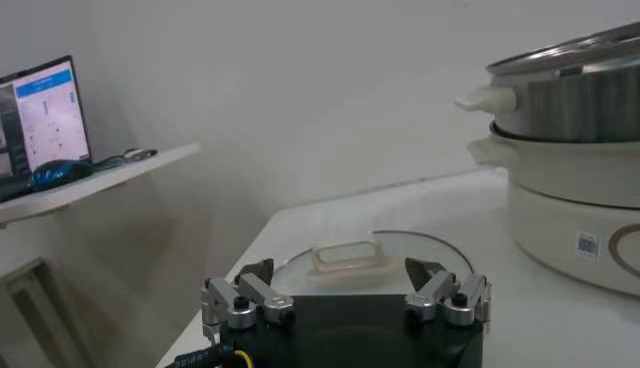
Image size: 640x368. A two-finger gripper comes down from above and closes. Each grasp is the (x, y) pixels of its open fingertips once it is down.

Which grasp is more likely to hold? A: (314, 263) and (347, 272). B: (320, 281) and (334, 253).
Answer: B

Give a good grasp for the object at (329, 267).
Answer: [[341, 252], [342, 280]]

